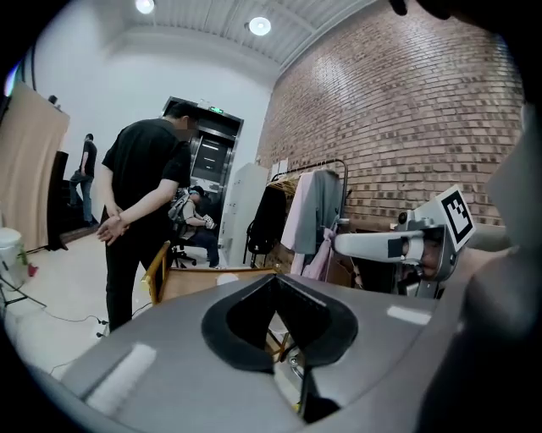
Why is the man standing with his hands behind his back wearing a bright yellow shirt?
His shirt isn't yellow; the man with his hands behind his back is wearing a black shirt.
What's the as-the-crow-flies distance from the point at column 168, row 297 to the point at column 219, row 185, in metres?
roughly 2.87 m
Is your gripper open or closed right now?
I can't tell for sure from this view whether my gripper is open or closed.
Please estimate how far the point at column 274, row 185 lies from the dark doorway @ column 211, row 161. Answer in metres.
roughly 2.25 m
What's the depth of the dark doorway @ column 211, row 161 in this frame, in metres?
roughly 2.74 m
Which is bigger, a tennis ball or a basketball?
A basketball is bigger than a tennis ball.
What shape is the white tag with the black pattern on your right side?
The tag is square.
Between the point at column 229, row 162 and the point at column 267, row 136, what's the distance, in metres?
roughly 1.06 m
